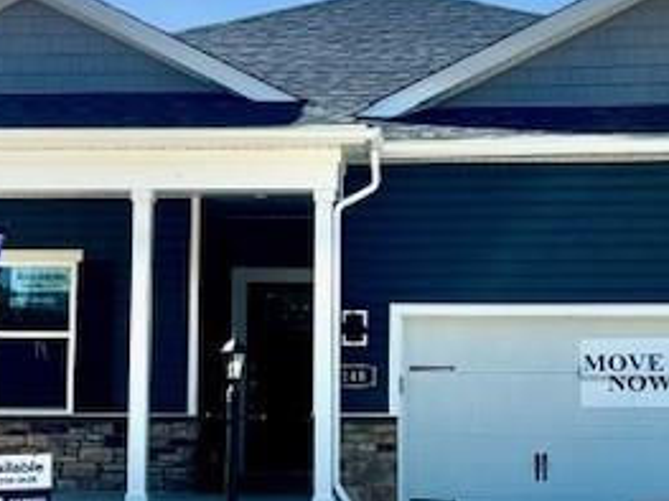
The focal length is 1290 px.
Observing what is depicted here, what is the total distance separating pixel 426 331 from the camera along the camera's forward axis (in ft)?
38.4

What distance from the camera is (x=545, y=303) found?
1150 centimetres

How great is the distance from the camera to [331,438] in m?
10.9

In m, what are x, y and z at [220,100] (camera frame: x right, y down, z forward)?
(-1.09, -1.43, 12.46)

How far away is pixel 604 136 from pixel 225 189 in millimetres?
3366

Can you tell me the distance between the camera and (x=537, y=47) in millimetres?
12351

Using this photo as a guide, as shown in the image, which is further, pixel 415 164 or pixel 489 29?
pixel 489 29

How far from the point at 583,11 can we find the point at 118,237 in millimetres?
5046

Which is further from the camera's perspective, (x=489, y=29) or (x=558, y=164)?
(x=489, y=29)

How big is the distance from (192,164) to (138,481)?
2741 mm

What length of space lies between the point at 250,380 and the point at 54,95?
143 inches

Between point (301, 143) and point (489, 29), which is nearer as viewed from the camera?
point (301, 143)

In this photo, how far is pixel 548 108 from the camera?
1226cm

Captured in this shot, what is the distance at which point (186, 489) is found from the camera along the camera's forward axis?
1233 cm

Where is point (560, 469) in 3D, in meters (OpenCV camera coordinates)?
(2.03, 1.96, 11.46)

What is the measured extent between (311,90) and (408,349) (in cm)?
297

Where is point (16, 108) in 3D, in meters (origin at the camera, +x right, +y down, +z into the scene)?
(-3.00, -1.34, 12.37)

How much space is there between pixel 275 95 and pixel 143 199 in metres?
1.95

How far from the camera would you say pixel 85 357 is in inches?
502

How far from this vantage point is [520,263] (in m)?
11.6

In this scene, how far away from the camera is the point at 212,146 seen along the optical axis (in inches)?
438
